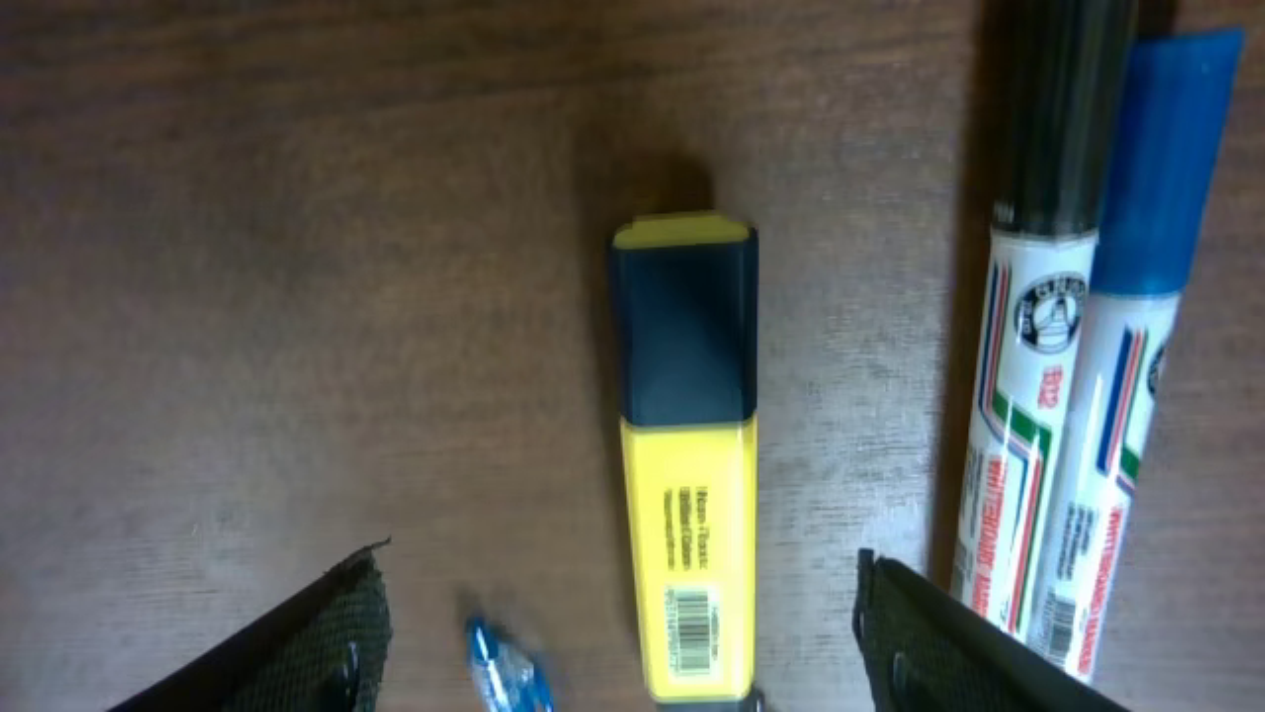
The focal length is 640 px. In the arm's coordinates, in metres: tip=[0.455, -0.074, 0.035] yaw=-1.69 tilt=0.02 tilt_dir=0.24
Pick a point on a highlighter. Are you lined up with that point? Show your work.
Highlighter: at (686, 475)
Where the gripper would land: (627, 481)
Offset right in the image ~ 0.012 m
Offset up in the image ~ 0.001 m
Image right, in the arm's axes = (cos(yaw), sin(yaw)) = (cos(-1.69), sin(-1.69)) = (-0.119, -0.993)
Image up, in the arm's axes = (-sin(yaw), cos(yaw)) = (0.993, -0.119)
Move = offset right * image right + offset up * image up = 0.012 * (-0.119, -0.993) + 0.001 * (0.993, -0.119) = (0.000, -0.012) m
Target = tip + move = (0.455, -0.074) + (0.000, -0.012) = (0.455, -0.086) m
Length of the move = sqrt(0.000**2 + (-0.012)**2) = 0.012 m
Lined up (within 0.02 m)? 0.012 < 0.02, so yes
